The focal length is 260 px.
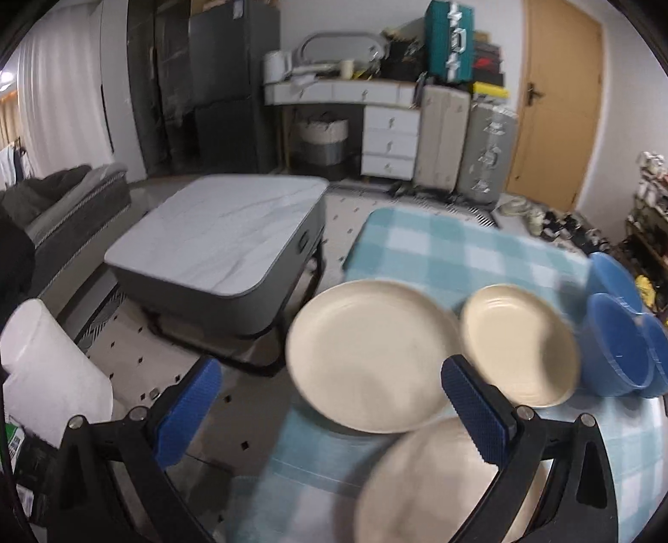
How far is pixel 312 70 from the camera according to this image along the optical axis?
1.299m

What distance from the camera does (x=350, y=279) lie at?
0.378m

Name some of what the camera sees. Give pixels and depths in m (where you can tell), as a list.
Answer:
- wooden door (552, 97)
- low grey coffee table (218, 235): 0.642 m

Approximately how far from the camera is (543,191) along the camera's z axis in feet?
5.799

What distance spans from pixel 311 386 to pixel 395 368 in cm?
9.4

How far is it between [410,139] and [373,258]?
1.383 metres

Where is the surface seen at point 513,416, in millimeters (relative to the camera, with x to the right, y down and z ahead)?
(56, 44, 58)

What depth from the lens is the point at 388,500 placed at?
0.155m

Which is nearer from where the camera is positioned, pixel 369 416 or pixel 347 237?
pixel 369 416

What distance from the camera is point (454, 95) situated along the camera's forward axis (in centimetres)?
118.9

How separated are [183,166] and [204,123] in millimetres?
552

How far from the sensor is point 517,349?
0.890 ft

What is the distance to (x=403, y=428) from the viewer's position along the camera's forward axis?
0.688ft

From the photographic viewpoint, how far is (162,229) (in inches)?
27.03

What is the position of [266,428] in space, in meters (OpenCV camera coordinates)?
(-0.176, 0.410, 0.585)

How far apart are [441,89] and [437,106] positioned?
113mm

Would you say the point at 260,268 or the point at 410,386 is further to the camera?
the point at 260,268
